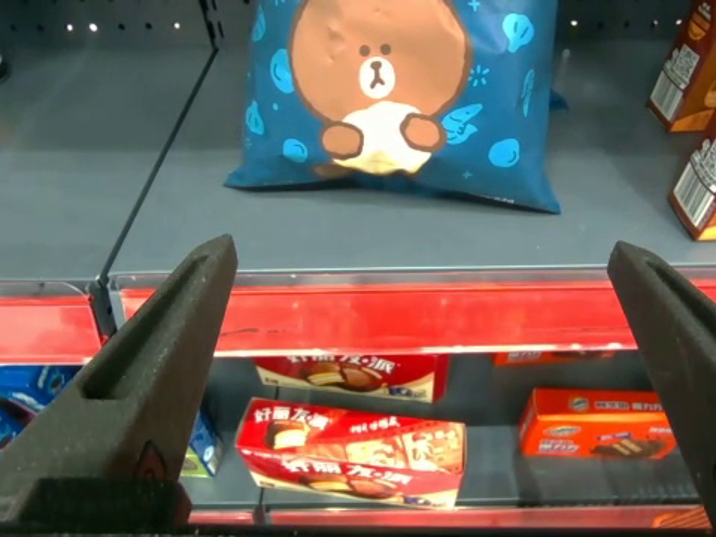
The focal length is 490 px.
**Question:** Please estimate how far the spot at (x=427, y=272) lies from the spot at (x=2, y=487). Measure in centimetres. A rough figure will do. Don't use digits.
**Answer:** twenty-two centimetres

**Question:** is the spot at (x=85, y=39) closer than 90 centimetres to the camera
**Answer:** yep

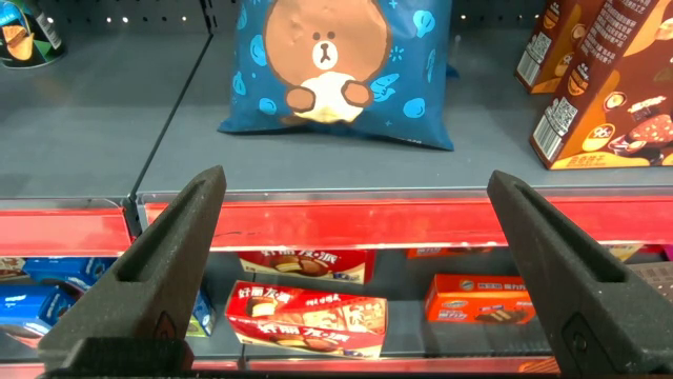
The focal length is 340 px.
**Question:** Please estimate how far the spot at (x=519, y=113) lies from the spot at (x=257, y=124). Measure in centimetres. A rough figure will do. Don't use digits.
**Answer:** twenty-five centimetres

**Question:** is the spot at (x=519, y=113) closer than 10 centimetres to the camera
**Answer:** nope

